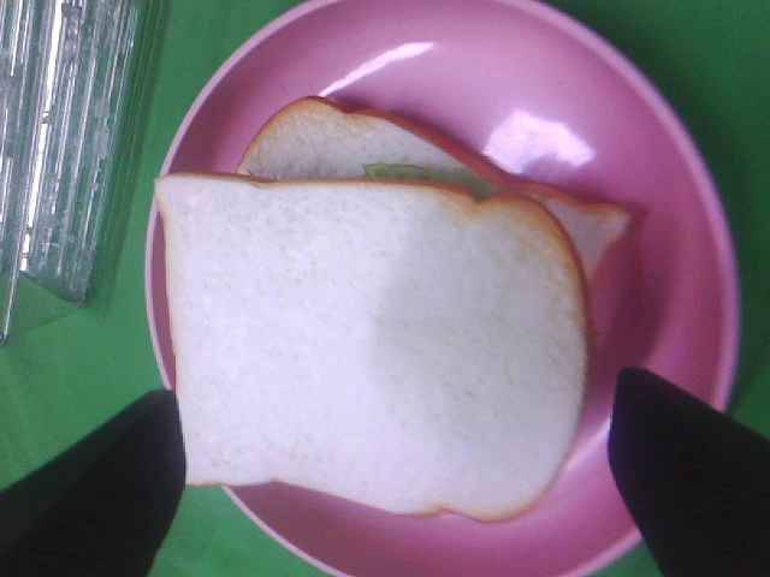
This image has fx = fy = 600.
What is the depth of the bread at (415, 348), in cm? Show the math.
Physical size ≈ 12.9 cm
Edge pixels: (172, 335), (586, 358)
Size in pixels = √((586 - 172)² + (358 - 335)²) = 415 px
Depth = focal length · physical size / size in pixels = 600 · 12.9 / 415 = 18.7 cm
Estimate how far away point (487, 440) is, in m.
0.169
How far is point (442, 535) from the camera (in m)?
0.225
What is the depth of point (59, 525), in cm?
7.8
